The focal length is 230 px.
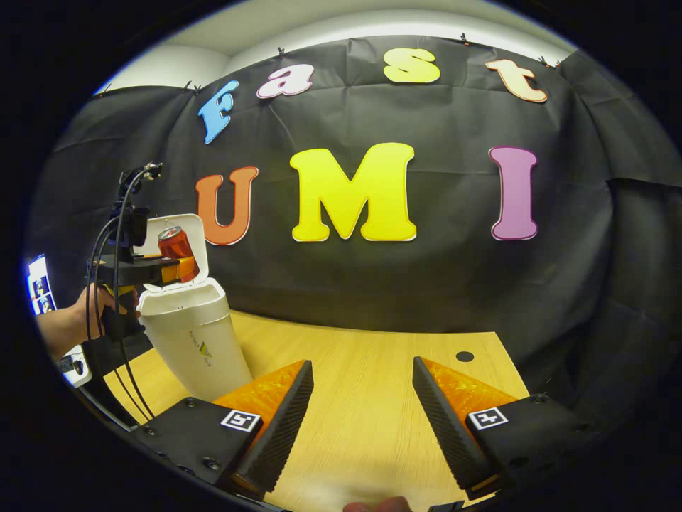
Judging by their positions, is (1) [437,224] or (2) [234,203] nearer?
(1) [437,224]

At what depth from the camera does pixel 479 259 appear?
1.809 ft

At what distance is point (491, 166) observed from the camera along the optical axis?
0.478 meters

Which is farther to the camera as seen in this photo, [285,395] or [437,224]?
[437,224]

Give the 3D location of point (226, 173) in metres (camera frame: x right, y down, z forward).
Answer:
(-0.417, -0.335, 0.692)

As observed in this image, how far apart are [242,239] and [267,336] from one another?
379mm

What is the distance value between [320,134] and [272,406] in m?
0.725

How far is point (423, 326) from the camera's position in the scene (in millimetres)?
669

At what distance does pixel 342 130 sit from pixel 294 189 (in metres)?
0.250

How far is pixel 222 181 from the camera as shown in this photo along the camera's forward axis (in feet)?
2.304

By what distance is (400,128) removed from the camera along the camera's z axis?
1.764 ft

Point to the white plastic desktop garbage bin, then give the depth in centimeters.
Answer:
(192,338), 34.2 centimeters

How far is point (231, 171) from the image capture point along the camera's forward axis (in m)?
0.684

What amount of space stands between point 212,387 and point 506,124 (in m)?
1.118

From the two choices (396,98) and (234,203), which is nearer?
(396,98)

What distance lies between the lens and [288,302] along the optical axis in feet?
2.510

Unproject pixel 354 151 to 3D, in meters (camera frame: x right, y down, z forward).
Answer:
(0.033, -0.336, 0.585)

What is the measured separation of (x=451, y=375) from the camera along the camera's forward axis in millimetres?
104
